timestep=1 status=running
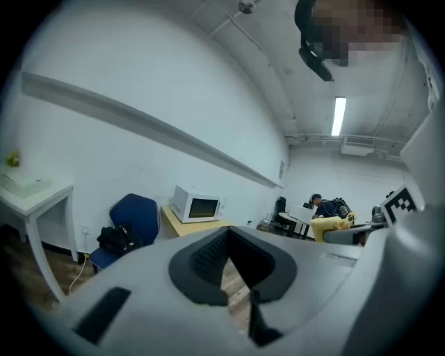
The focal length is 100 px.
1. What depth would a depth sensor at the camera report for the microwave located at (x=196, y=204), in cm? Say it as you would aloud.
eighty-five centimetres
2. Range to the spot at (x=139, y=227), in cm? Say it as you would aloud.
sixty-nine centimetres
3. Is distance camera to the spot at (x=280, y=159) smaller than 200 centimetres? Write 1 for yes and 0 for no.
0
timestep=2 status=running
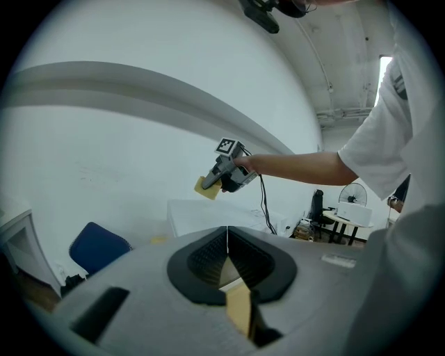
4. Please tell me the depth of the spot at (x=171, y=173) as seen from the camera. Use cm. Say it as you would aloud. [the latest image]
fifty-one centimetres
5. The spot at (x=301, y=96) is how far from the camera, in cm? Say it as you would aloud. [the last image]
one hundred twenty-three centimetres
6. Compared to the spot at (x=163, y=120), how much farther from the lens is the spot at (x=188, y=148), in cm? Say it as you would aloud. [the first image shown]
thirty-six centimetres
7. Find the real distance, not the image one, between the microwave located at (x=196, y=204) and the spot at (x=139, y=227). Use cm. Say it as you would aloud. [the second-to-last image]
fifty-four centimetres
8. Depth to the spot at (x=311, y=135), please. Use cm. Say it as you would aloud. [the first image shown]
two hundred fifty centimetres
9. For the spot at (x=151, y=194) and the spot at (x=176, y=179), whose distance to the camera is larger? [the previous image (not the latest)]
the spot at (x=176, y=179)
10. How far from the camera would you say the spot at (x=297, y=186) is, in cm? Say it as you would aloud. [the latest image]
one hundred sixty-two centimetres
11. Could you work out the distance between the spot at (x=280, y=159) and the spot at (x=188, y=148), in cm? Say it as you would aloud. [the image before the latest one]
two hundred eighty-three centimetres
